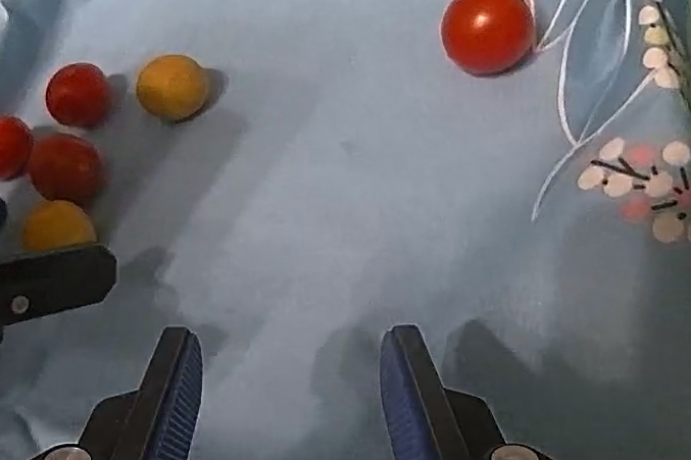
Which would a vertical shutter slit moving right-to-left across the frame expose last, the orange-green fruit at (171,88) or the red tomato at (489,33)?
(a) the orange-green fruit
(b) the red tomato
Answer: a
Would pushing the orange-green fruit at (171,88) to the left, as seen from the camera, move it toward the red tomato at (489,33)?
(a) yes
(b) no
Answer: b
